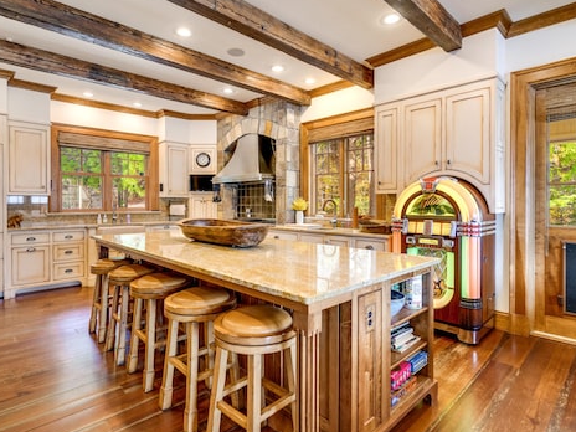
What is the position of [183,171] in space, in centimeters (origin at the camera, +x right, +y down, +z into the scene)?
(-197, -83, 636)

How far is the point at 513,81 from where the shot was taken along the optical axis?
3.23 m

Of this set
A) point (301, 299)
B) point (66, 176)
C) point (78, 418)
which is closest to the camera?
point (301, 299)

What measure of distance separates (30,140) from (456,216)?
5.35 m

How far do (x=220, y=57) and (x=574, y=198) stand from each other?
381 cm

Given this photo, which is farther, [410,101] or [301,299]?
[410,101]

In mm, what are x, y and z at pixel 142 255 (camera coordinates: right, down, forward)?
(-1000, 268, 2317)

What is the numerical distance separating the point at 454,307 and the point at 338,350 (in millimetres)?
1988

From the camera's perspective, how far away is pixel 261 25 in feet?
9.58

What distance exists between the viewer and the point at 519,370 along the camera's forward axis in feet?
8.29

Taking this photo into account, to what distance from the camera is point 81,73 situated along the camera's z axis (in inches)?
157

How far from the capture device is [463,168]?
129 inches

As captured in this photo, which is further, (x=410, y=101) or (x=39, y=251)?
(x=39, y=251)

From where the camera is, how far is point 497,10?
9.90 ft

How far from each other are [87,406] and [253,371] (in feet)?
4.33

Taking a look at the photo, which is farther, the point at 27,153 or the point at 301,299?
the point at 27,153

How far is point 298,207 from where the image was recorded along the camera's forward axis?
4.99 meters

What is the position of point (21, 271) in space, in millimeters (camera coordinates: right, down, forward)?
(-3487, 724, 4399)

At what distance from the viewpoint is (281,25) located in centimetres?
312

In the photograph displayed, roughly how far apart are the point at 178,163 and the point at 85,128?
5.12ft

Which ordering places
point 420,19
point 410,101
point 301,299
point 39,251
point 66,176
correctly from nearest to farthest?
point 301,299 → point 420,19 → point 410,101 → point 39,251 → point 66,176

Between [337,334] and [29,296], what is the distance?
15.3 ft

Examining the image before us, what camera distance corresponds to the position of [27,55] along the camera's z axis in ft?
11.7
